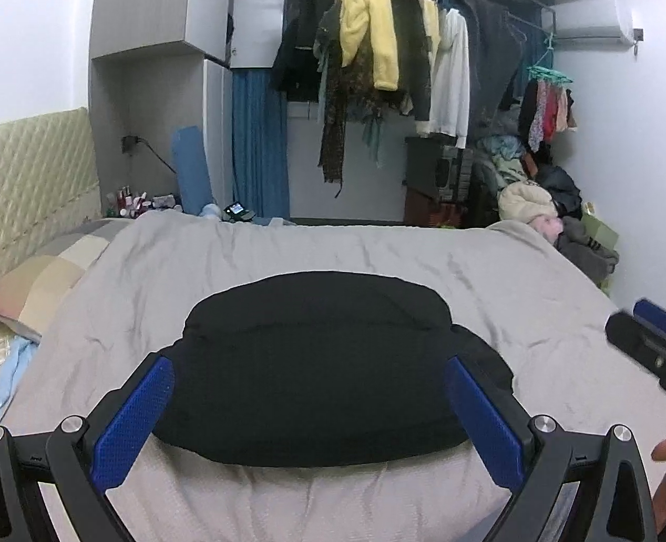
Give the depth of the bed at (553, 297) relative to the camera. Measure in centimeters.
83 centimetres from the camera.
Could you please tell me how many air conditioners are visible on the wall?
There is one air conditioner visible.
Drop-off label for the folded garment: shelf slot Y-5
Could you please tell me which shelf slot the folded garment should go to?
Shelf slot Y-5.
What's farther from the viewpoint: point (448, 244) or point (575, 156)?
Point (575, 156) is the more distant one.
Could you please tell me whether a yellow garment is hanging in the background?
Yes, a yellow garment is hanging in the background.
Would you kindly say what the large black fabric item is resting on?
The large black fabric item is resting on the bed.
